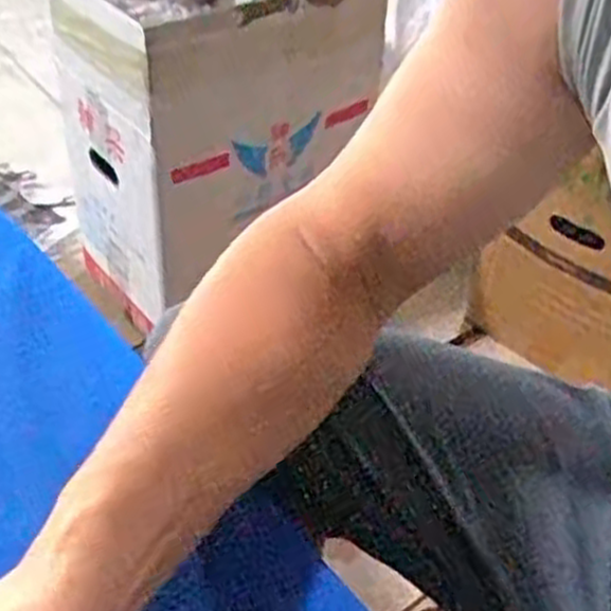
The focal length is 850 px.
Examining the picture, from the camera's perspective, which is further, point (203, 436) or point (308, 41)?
point (308, 41)

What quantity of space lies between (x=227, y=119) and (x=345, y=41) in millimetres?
204

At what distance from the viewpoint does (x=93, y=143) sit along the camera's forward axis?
120.9cm

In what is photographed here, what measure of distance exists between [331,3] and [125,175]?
352 mm

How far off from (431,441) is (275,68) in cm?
69.6

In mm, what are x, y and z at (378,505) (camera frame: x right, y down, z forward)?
(45, 123, 525)

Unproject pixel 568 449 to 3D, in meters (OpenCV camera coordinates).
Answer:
(0.160, 0.088, 0.530)

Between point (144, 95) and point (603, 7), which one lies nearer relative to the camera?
point (603, 7)

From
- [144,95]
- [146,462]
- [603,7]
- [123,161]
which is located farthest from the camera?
[123,161]

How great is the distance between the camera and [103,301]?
1.396m

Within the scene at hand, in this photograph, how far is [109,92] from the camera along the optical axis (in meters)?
1.054

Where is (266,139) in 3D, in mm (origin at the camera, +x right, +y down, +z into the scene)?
(-54, -224, 1164)

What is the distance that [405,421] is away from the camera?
53.2 centimetres

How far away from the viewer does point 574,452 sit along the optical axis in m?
0.529

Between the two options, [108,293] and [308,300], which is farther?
[108,293]

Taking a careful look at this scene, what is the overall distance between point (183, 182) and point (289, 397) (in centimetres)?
78.3

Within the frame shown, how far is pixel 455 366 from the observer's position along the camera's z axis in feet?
1.772

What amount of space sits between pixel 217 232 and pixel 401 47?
0.498m

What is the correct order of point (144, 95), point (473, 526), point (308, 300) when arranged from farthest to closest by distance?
point (144, 95) → point (473, 526) → point (308, 300)

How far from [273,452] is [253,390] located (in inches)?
1.50

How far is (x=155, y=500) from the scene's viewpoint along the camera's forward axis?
0.328 m

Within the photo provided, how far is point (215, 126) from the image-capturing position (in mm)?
1096

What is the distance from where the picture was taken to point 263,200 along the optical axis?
1233 mm
